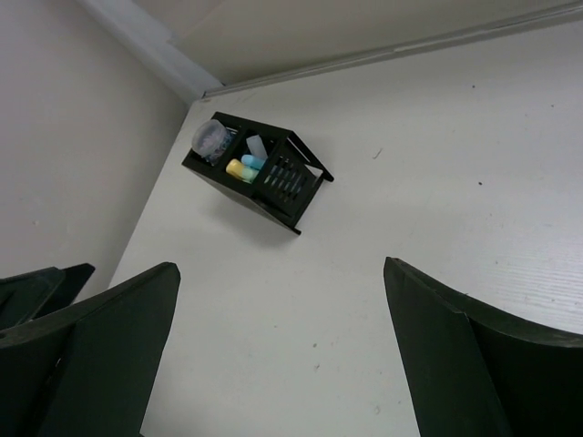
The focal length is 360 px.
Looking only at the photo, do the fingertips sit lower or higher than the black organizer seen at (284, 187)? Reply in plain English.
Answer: The fingertips are lower in the photo.
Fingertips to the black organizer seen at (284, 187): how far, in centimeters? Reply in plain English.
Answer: Distance from the fingertips to the black organizer: 37.3 cm.
